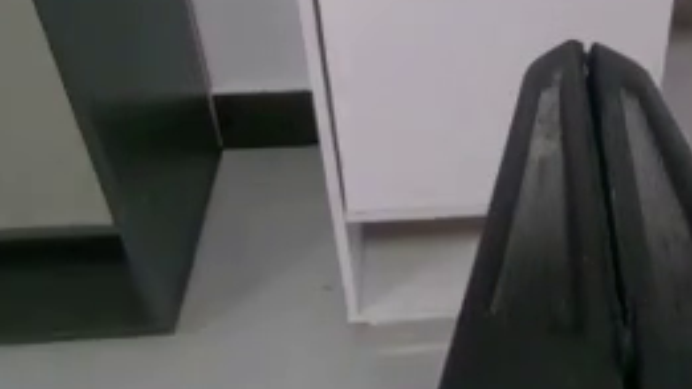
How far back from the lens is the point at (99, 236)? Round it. 0.75 m
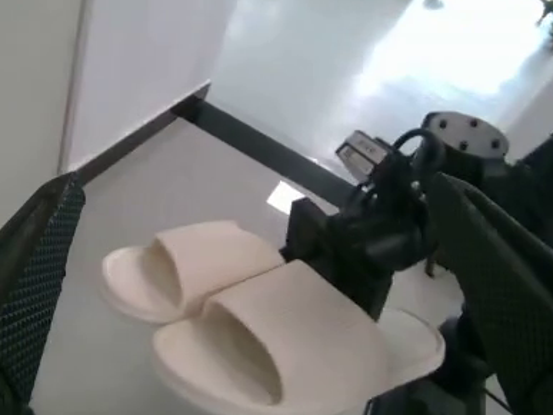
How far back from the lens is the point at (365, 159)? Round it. 0.35 m
